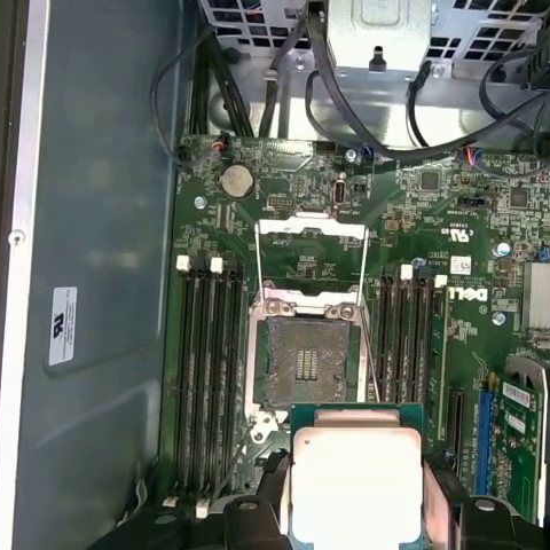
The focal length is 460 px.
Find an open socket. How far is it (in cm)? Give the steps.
Pixel: (308, 361)
Edge pixels: (249, 326), (368, 333)
Span in pixels = √((368 - 249)² + (333 - 326)²) = 119 px
Actual span ≈ 7.5 cm
Distance from the camera = focal length × actual span / span in pixels = 460 × 7.5 / 119 = 29.0 cm
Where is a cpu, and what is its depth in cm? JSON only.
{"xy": [355, 474], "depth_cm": 14.8}
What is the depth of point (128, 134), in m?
0.222
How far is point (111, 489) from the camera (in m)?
0.235
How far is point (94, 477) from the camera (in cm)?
21.5
